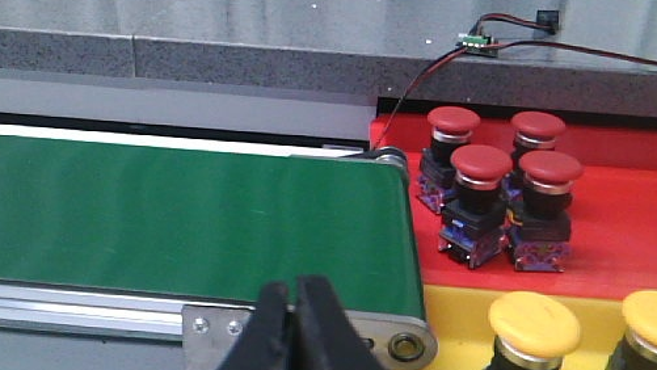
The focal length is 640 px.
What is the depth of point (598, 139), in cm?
57.0
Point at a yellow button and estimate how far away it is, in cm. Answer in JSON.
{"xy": [526, 319], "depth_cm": 27.7}
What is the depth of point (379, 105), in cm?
58.0
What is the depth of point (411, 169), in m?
0.563
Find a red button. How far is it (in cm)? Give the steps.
Position in the image: (485, 163)
Opposite edges: (451, 162), (512, 162)
Apparent span = 512 - 451 = 61 px
Real span: about 3.7 cm
Distance = focal length * real span / apparent span = 640 * 3.7 / 61 = 38.8 cm
